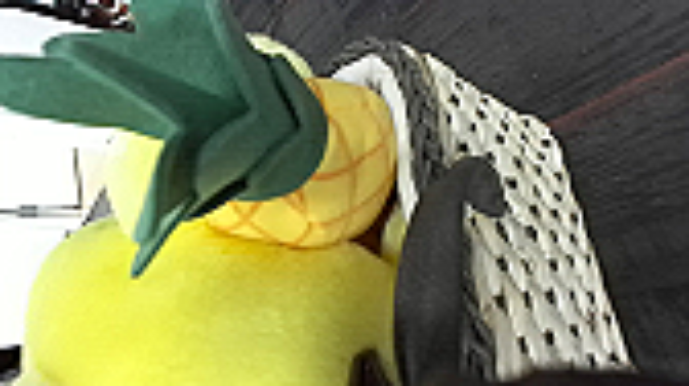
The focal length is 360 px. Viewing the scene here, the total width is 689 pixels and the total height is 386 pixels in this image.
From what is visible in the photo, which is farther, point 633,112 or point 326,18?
point 326,18

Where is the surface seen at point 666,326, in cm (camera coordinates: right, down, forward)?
(41.2, 16.2, 44.0)

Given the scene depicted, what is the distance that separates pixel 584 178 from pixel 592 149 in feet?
0.133

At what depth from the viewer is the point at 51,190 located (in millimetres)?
2748

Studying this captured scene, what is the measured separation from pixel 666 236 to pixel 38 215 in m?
3.464

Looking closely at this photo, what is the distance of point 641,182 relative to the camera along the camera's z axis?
1.488ft

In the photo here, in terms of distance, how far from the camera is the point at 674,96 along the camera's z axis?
1.409 ft

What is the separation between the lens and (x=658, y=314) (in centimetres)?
44.5

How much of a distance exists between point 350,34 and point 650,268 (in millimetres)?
688

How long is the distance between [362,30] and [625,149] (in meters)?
0.544

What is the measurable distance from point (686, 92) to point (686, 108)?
19 millimetres

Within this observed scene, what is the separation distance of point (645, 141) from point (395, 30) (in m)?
0.468

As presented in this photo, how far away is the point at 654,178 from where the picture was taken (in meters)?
0.445

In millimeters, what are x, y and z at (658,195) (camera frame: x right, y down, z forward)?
(403, -1, 443)

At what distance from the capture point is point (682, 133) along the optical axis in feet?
1.396

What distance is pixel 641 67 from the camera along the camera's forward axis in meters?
0.450

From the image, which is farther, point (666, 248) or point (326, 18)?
point (326, 18)

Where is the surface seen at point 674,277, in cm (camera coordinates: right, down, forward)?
(41.6, 9.9, 43.4)

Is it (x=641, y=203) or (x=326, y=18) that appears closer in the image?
(x=641, y=203)

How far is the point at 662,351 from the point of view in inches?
17.45

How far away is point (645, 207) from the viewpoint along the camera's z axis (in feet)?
1.479
